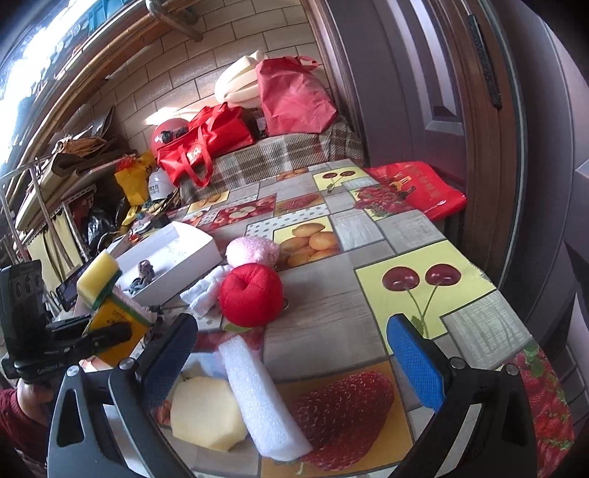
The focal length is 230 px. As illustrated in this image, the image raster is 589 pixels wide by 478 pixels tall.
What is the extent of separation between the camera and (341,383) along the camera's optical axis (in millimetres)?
146

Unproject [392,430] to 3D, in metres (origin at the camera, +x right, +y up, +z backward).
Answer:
(0.066, -0.118, -0.102)

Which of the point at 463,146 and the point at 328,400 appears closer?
the point at 328,400

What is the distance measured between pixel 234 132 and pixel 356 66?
507 millimetres

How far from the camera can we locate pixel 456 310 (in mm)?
156

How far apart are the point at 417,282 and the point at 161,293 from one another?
1.084 ft

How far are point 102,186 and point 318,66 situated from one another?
4.644 ft

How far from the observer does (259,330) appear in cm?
21.5

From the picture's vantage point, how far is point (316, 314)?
215mm

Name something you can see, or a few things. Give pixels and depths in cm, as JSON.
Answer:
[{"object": "red plush apple", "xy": [252, 294], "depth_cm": 20.1}, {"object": "white foam roll", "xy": [261, 397], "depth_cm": 10.9}, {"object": "pink plush ball", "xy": [252, 250], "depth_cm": 27.9}]

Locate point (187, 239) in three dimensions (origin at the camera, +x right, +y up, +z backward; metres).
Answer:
(-0.229, 0.023, -0.466)

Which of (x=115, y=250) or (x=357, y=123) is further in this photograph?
(x=357, y=123)

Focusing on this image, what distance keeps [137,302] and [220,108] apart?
0.754m

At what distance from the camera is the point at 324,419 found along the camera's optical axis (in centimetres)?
12.5

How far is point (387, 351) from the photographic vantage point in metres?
0.156

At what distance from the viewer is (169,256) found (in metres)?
0.430

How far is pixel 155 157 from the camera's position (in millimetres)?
882

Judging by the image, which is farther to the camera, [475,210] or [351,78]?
[351,78]
